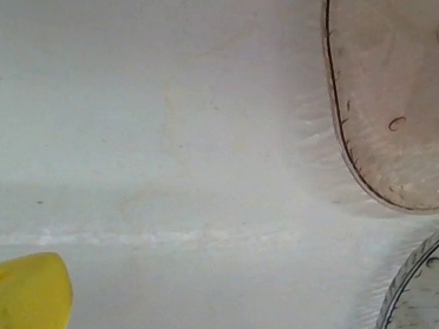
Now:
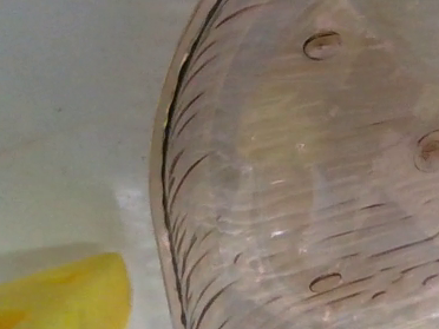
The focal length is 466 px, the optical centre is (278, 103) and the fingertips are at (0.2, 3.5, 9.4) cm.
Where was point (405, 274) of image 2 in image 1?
out of view
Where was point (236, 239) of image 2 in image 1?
[346, 92]
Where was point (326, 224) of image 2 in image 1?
[393, 84]
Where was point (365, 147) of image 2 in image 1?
[409, 32]
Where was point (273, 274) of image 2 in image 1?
[367, 117]
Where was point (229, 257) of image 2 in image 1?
[344, 103]
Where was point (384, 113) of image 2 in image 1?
[417, 9]
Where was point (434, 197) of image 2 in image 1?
out of view
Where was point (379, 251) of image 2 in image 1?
[426, 102]
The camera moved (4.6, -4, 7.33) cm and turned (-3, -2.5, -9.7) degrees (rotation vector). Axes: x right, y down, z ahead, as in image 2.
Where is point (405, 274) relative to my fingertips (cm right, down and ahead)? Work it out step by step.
Same point in image 1: out of view, so can't triangulate
Depth ≈ 13.5 cm
Right of the camera = (x − centre x) × depth ÷ focal length = (405 − 278) × 13.5 ÷ 466 = 3.7 cm
Down from the camera = (y − centre y) × depth ÷ focal length = (274 − 103) × 13.5 ÷ 466 = 5.0 cm
Offset = (right, down, depth) − fingertips = (3.7, 5.0, 13.5) − (0.2, 3.5, 9.4) = (3.5, 1.5, 4.1) cm
Would closing now pinch that exact spot? no
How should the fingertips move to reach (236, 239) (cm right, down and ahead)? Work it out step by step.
Same point in image 1: (346, 92)
Lens distortion: small
Without the rotation = (346, 92) rotated by (3, 2.5, 9.7) degrees = (370, 81)
Parallax in y = 81 − 239 = -158 px
Pixels from centre = 81 − 103 = -22 px
Depth = (focal length × move down − pixels from centre × move ahead) ÷ parallax = (466 × (-4) − (-22) × 7.33) ÷ (-158) = (-1864 − (-161.26)) ÷ (-158) = -1702.74 ÷ (-158) = 10.8 cm
Right of the camera = (x − centre x) × depth ÷ focal length = (236 − 278) × 10.8 ÷ 466 = -1.0 cm
Down from the camera = (y − centre y) × depth ÷ focal length = (239 − 103) × 10.8 ÷ 466 = 3.2 cm
Offset = (right, down, depth) − fingertips = (-1.0, 3.2, 10.8) − (0.2, 3.5, 9.4) = (-1.2, -0.3, 1.4) cm
Would closing now pinch that exact spot? maybe
